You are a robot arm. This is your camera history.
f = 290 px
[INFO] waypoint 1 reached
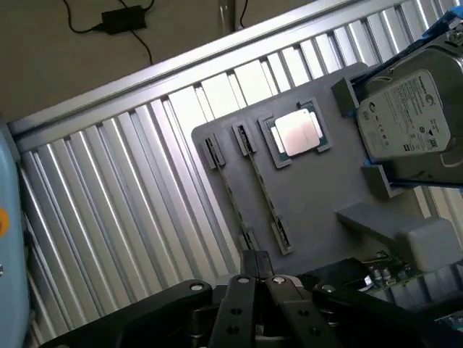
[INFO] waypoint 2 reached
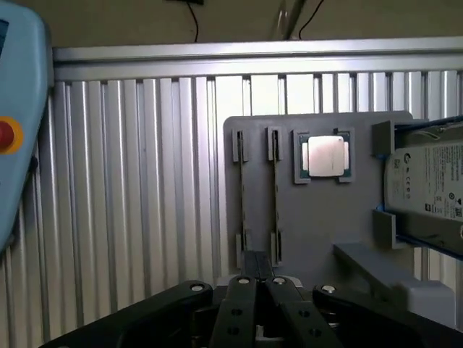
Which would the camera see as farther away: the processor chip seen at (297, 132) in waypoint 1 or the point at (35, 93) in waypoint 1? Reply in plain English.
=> It's the point at (35, 93) in waypoint 1.
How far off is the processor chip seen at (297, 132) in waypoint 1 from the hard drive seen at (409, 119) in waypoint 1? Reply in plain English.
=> ~10.3cm
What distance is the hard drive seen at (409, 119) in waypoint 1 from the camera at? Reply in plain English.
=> I'd say 22.5cm.
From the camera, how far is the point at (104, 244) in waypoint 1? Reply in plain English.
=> I'd estimate 32.5cm.
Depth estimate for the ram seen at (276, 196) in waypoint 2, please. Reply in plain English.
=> Roughly 30.3cm.
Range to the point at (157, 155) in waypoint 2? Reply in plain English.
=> 32.1cm.
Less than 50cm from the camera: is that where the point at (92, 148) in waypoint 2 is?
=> Yes
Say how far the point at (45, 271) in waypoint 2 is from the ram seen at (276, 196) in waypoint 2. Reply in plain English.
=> The distance is about 27.8cm.
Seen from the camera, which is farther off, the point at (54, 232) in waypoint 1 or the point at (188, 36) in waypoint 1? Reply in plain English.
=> The point at (188, 36) in waypoint 1, by depth.
